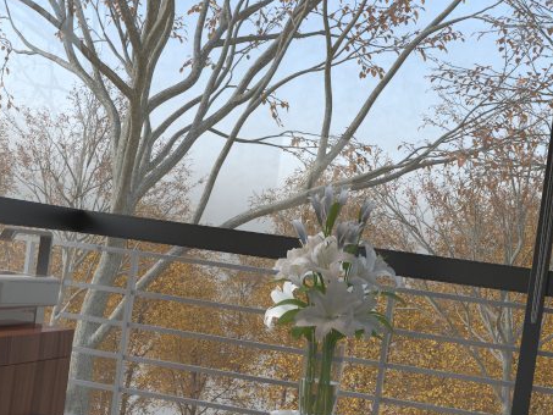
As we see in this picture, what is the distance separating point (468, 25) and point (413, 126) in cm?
67

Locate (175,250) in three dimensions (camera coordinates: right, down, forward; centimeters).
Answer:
(-162, 70, 1736)

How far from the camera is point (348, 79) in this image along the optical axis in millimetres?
6222

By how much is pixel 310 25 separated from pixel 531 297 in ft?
9.86

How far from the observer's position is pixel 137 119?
16.0 meters

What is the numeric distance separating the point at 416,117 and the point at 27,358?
11.5 ft

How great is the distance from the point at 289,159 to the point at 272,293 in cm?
273

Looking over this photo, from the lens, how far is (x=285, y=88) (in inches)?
252

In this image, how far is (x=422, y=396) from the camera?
162 feet

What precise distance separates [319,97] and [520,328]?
3072 cm

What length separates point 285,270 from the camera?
11.4ft

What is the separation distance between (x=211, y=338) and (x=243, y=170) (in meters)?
2.28

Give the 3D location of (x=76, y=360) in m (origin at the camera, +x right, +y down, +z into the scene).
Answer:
(-3.19, 2.45, 17.21)

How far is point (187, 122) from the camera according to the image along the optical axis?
21.8 ft

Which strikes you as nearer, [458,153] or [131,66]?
[458,153]

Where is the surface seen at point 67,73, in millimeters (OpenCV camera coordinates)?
(-1226, -780, 6476)

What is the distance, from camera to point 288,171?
20.9 ft

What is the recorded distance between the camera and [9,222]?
12.5 feet

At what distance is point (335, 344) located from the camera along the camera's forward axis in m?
3.64
